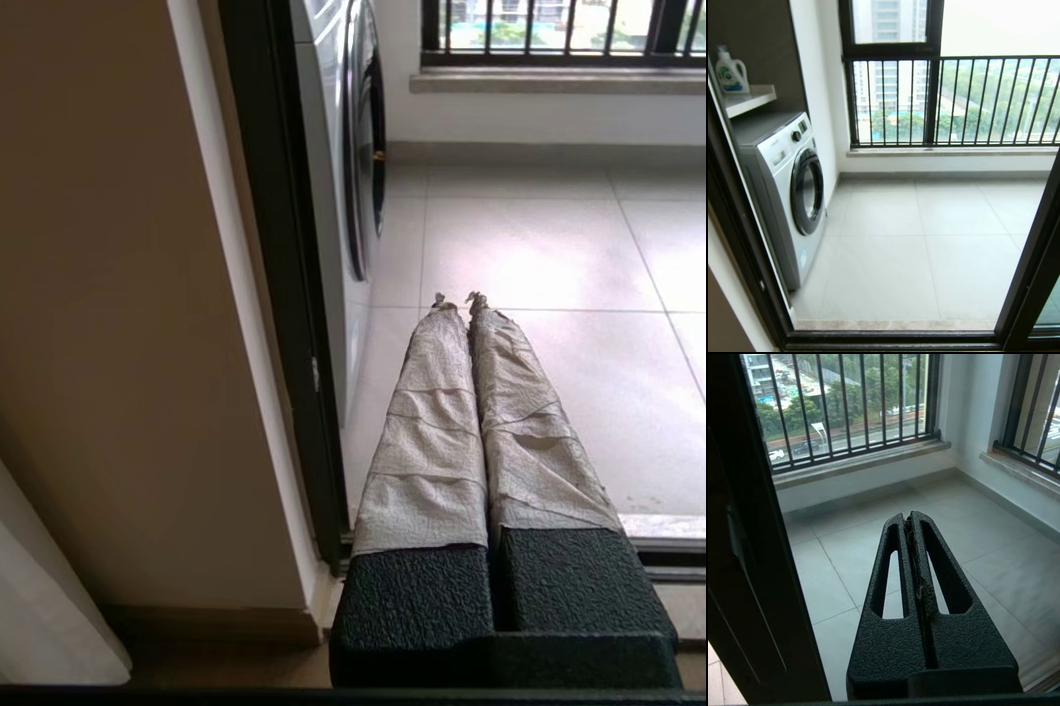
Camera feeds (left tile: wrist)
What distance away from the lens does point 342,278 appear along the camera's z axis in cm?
97.3

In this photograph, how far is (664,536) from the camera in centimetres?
100.5

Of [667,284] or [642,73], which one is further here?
[642,73]

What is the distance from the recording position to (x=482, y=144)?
214.5 centimetres

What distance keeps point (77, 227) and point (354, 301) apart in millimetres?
653

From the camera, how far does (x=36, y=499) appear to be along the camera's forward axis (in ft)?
2.31

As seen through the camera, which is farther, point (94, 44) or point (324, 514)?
point (324, 514)

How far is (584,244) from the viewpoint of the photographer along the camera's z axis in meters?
1.73

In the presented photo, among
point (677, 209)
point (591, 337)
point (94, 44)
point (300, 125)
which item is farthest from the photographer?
point (677, 209)

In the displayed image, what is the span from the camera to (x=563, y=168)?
6.655 feet

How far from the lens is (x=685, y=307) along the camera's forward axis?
58.67 inches

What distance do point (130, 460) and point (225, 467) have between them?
0.10 metres

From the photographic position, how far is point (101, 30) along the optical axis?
39.9 centimetres

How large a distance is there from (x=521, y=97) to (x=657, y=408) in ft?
3.98

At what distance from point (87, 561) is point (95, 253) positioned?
448 mm

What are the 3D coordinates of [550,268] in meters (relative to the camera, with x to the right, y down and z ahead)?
(0.529, -0.225, 1.658)

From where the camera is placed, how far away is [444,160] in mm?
2165

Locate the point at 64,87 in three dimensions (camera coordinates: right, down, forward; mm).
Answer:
(-183, -169, 423)

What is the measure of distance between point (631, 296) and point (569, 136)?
31.39 inches

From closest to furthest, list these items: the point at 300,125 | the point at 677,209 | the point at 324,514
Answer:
the point at 300,125, the point at 324,514, the point at 677,209

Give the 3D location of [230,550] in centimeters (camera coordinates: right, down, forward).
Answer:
(-14.4, 23.5, 76.6)

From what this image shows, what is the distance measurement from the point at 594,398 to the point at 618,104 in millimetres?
1188

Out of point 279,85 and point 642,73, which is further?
point 642,73
